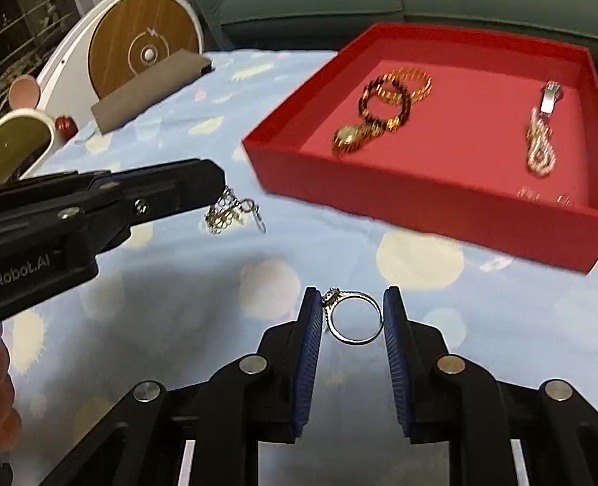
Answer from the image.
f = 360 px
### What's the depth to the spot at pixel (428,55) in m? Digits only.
0.331

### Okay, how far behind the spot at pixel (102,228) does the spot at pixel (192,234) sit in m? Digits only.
0.173

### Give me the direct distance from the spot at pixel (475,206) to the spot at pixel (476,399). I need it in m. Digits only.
0.129

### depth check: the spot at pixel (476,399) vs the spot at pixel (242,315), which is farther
spot at pixel (242,315)

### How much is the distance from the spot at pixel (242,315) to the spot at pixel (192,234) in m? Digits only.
0.089

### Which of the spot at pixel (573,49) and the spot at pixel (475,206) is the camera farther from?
spot at pixel (573,49)

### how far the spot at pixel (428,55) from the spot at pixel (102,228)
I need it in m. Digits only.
0.368

